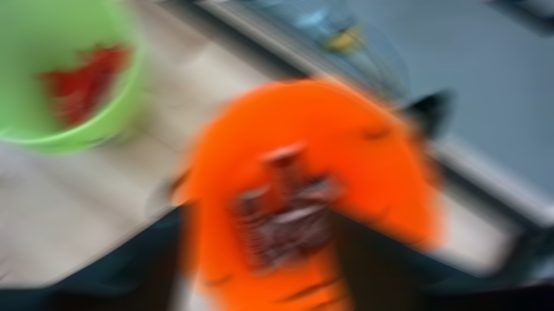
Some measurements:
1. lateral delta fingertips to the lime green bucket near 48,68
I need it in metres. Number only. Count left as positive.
+0.211
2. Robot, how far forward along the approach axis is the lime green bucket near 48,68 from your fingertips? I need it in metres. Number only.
0.268
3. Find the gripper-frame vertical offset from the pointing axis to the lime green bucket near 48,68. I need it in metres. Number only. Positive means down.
-0.032
